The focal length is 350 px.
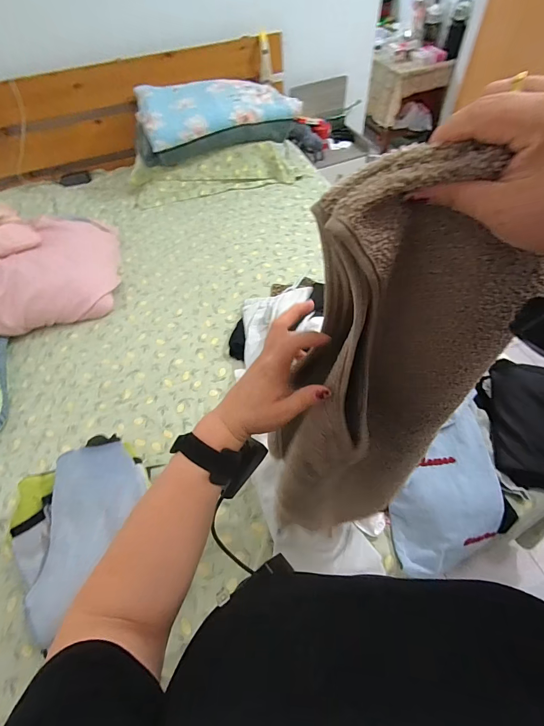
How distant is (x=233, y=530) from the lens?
2.533 feet

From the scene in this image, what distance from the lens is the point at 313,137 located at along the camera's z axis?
1.866 m

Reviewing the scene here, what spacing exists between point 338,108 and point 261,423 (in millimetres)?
2171

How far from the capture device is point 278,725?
386mm

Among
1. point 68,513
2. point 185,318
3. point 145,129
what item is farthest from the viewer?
point 145,129

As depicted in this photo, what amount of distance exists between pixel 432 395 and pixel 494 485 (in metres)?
0.532

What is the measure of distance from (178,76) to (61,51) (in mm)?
467

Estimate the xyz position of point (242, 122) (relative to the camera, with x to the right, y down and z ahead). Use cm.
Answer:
(-12.1, -98.7, 143.1)

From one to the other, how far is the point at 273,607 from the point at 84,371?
2.748 feet

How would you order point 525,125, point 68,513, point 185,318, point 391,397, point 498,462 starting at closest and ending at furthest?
1. point 525,125
2. point 391,397
3. point 68,513
4. point 498,462
5. point 185,318

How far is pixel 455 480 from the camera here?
74.6 centimetres

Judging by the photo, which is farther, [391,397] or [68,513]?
[68,513]

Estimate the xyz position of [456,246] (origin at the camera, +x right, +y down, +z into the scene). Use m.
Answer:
(0.135, -0.085, 0.254)

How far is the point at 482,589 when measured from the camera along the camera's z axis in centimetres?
39.6

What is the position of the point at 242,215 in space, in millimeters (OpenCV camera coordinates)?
(-122, -600, 1419)

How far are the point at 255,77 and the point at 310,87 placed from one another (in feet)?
1.271

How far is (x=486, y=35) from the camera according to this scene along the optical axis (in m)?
1.927

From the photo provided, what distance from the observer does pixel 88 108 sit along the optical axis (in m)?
1.530

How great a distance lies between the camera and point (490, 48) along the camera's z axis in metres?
1.918

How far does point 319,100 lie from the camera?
74.61 inches

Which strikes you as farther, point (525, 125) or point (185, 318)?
point (185, 318)

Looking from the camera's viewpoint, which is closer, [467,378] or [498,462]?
[467,378]

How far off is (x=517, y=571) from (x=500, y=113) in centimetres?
144.5
